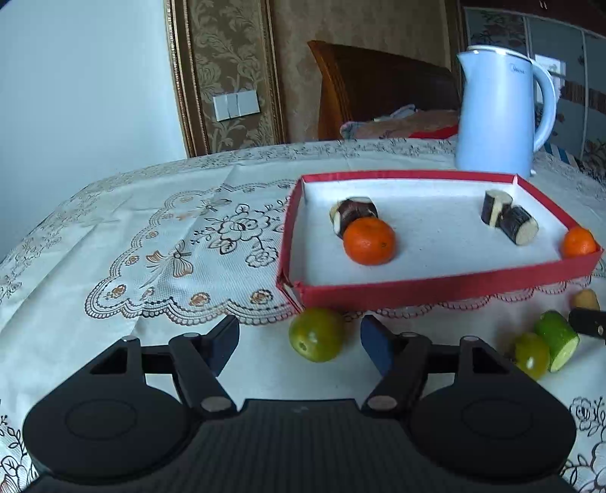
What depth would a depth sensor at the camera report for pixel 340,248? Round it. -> Approximately 10 in.
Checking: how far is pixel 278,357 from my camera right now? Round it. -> Approximately 7 in.
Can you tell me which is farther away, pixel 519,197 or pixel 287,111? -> Pixel 287,111.
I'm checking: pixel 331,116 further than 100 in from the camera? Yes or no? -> No.
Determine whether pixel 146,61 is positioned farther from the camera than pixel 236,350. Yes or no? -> Yes.
